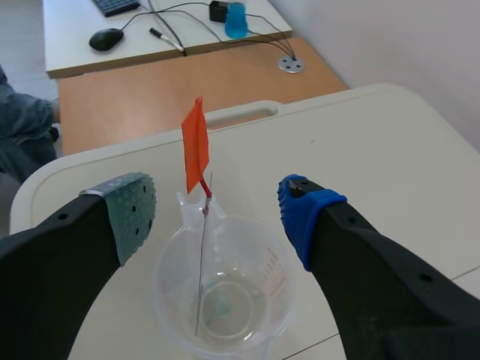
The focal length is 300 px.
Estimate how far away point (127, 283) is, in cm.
26.8
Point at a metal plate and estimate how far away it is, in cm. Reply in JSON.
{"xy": [294, 67], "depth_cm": 79.7}
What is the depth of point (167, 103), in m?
0.695
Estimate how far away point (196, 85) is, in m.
0.736
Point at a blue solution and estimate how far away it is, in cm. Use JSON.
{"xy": [235, 22], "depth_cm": 82.6}
